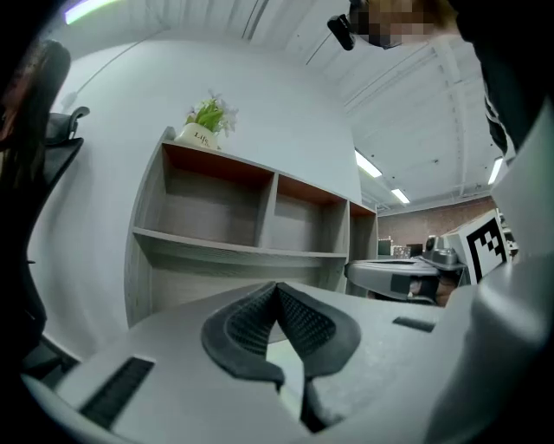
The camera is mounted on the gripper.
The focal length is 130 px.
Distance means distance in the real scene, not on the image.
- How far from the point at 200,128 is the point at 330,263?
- About 63.5 centimeters apart.
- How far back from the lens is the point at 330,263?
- The camera is 50.0 centimeters from the point at 330,263.
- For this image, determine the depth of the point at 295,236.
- Looks like 51.2 centimeters.
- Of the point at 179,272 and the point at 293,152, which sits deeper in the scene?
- That would be the point at 293,152.
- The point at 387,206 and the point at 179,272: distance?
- The distance is about 621.6 centimeters.
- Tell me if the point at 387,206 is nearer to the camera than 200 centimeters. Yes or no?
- No
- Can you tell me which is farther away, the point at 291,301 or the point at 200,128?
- The point at 200,128 is the more distant one.
